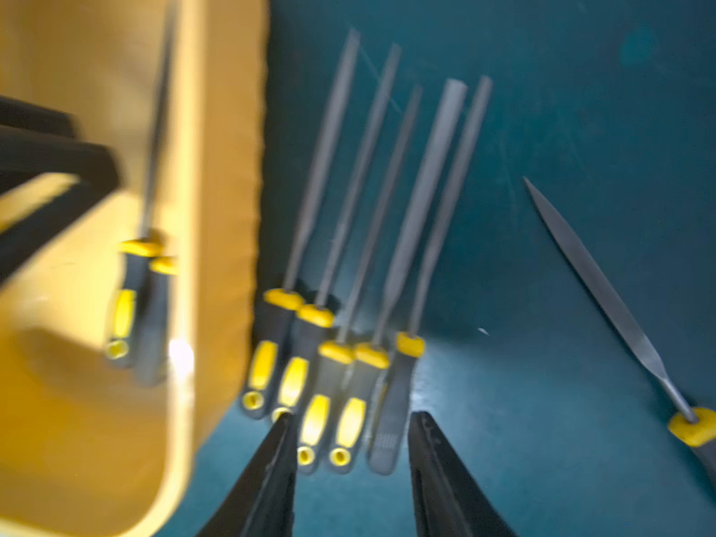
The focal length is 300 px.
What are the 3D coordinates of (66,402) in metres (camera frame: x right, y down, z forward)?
(-0.149, 0.064, 0.144)

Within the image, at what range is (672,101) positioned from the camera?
0.438ft

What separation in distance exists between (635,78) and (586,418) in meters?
0.140

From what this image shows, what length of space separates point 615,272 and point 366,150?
0.122 meters

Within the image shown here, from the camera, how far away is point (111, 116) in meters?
0.149

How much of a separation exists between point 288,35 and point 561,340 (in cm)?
18.3

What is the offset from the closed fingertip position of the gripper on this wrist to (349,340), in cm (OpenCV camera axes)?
(0.1, -1.7, 5.5)

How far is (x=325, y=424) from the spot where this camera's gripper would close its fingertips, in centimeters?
4.8

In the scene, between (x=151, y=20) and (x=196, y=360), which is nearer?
(x=196, y=360)

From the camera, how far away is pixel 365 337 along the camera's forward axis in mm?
150

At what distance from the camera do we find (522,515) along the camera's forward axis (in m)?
0.155

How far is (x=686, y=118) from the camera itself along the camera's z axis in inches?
5.26

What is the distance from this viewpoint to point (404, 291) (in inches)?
5.80

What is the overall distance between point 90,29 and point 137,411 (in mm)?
185

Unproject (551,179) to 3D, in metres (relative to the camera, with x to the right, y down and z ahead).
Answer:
(0.085, -0.037, 0.139)

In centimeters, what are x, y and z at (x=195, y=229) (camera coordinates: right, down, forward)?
(-4.7, -1.1, 8.4)

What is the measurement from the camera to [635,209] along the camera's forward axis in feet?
0.453

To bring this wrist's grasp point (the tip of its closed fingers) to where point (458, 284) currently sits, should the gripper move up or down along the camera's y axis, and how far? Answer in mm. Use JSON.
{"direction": "up", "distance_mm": 43}

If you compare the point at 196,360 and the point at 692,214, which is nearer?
the point at 196,360

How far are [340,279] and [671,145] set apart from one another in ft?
0.493

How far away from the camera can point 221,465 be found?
0.164 m

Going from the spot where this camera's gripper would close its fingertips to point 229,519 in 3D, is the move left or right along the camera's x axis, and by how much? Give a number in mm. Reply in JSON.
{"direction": "left", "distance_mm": 22}

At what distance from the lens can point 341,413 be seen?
140 mm

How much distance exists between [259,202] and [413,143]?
78 millimetres

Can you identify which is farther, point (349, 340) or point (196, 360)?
point (349, 340)
